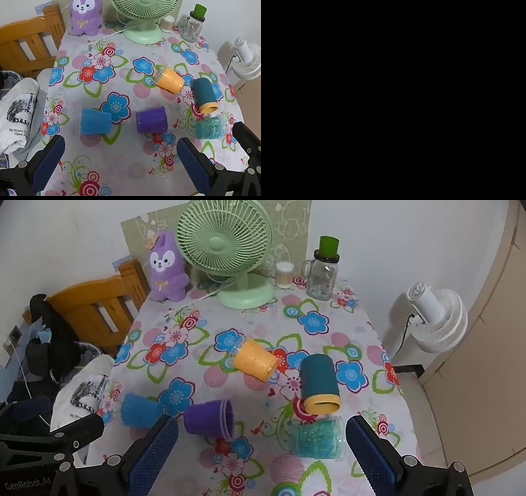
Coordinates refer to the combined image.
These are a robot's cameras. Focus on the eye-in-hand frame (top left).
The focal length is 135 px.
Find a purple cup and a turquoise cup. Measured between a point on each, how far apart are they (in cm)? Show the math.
Purple cup: pixel (152, 120), depth ≈ 30.0 cm
Turquoise cup: pixel (209, 127), depth ≈ 29.4 cm
Gap in the image plane ≈ 16.6 cm
Depth gap = 30.0 - 29.4 = 0.6 cm
Straight-line distance = √(gap in the image plane² + depth gap²) = √(16.6² + 0.6²) = 16.6 cm
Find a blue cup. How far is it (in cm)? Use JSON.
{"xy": [95, 120], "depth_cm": 29.6}
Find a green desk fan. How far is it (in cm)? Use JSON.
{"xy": [143, 1], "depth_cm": 31.0}
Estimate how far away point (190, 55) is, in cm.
49.2
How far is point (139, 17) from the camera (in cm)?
38.5
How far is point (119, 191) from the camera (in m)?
0.271
